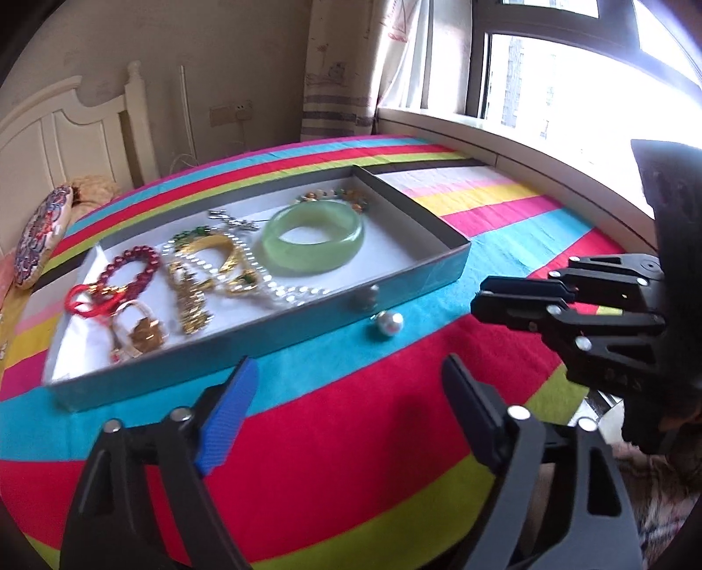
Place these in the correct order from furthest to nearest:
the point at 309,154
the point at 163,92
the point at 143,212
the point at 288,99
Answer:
the point at 288,99, the point at 163,92, the point at 309,154, the point at 143,212

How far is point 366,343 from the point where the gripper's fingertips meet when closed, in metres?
0.020

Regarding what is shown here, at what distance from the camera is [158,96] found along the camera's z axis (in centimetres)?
64.8

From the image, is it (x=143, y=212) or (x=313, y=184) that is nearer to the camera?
(x=313, y=184)

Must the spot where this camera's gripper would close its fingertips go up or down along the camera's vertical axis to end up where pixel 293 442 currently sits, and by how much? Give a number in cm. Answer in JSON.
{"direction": "down", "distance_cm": 3.4}

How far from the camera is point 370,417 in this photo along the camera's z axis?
0.117 metres

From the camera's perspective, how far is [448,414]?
0.382 ft

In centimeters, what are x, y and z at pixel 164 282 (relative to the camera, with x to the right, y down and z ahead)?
(-14.7, -0.6, 17.9)

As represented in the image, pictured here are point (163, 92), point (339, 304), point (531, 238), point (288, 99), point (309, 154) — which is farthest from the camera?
point (288, 99)

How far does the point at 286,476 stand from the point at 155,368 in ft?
0.268

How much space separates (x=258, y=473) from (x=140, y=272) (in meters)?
0.200

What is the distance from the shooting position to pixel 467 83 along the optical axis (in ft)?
2.392

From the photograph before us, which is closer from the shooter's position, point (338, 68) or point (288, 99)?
point (338, 68)

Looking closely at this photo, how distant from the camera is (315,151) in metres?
0.451

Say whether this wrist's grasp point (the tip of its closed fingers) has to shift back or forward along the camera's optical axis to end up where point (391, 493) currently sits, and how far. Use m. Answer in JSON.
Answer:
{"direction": "back", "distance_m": 0.041}

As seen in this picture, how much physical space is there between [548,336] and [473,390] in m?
0.062

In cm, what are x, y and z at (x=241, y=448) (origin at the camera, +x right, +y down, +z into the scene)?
(-5.0, 7.3, 10.2)

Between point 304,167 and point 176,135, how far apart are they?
2.876ft

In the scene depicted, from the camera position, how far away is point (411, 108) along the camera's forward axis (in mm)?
689

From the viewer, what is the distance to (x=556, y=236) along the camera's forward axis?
25.3 cm

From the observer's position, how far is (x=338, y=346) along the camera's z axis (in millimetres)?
146

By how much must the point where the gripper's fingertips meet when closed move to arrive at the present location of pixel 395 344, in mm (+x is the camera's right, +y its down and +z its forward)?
(26, -4, 17)

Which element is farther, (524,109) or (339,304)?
(524,109)

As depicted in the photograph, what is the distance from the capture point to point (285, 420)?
114 millimetres

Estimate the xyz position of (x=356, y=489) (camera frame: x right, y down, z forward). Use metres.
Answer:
(0.003, 0.084, 0.091)

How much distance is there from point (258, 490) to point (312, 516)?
0.025 meters

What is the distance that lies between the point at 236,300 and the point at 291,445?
0.330 ft
